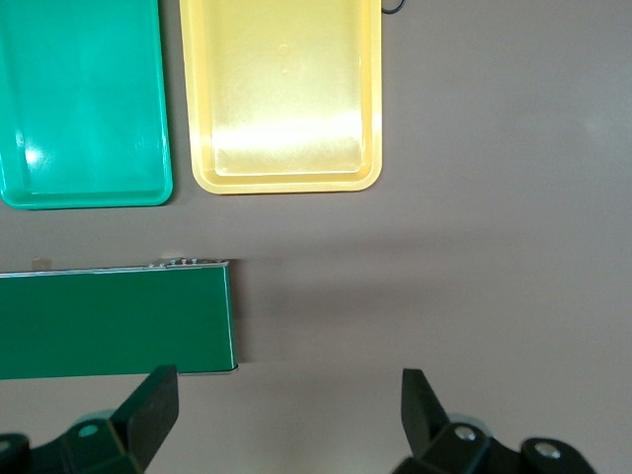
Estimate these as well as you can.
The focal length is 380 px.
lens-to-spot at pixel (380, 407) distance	0.614 m.
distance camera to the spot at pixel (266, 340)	0.598 m.
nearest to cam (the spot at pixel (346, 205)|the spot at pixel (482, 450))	The spot at pixel (482, 450).
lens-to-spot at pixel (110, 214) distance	0.570 m.
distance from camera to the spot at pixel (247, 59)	0.533 m.
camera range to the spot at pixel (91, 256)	0.581 m.
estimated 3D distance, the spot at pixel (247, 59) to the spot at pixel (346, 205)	0.248 m.
